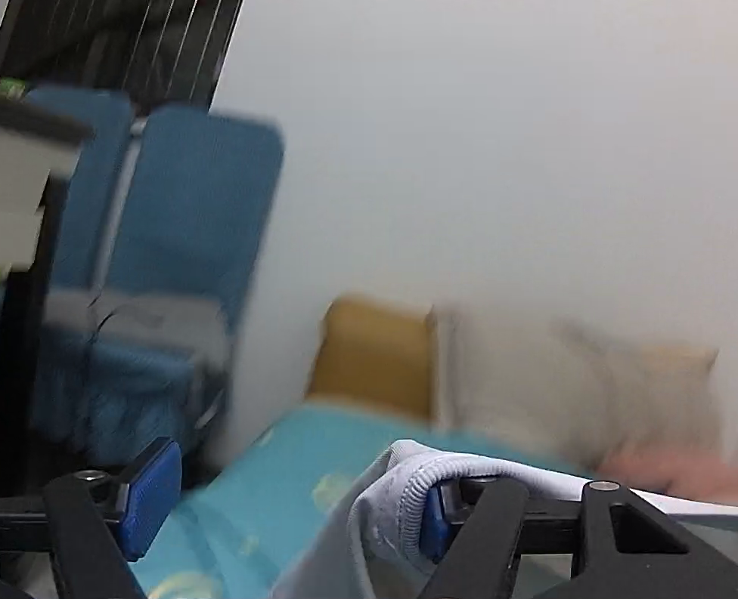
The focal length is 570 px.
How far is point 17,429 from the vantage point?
63.7 cm

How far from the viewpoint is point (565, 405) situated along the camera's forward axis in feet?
3.28

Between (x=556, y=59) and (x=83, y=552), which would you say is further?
(x=556, y=59)

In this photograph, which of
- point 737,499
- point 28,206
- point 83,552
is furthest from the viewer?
point 737,499

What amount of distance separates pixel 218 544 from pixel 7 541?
429 millimetres

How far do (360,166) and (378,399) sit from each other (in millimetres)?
523

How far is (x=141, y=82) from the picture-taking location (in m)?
1.39

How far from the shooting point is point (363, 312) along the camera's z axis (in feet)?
3.90

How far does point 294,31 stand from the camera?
4.125 feet

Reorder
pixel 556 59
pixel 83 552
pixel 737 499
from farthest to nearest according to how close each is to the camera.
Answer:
pixel 556 59 > pixel 737 499 > pixel 83 552

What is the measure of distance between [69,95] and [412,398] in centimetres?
112.9

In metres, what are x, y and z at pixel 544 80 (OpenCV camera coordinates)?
(0.422, -0.507, 1.206)

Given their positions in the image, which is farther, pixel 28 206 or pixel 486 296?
pixel 486 296

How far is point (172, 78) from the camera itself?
1.37 m

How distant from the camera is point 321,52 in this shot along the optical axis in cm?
125.4

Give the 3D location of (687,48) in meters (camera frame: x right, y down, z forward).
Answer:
(0.834, -0.629, 1.164)

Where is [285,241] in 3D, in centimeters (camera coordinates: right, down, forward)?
(-19.1, -13.4, 128.5)

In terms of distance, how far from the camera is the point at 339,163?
49.72 inches

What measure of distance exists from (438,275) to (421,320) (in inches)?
4.96

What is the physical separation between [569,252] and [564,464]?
0.49m

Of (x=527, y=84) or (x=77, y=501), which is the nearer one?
(x=77, y=501)

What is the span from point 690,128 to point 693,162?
0.09 m

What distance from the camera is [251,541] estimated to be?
0.48 metres
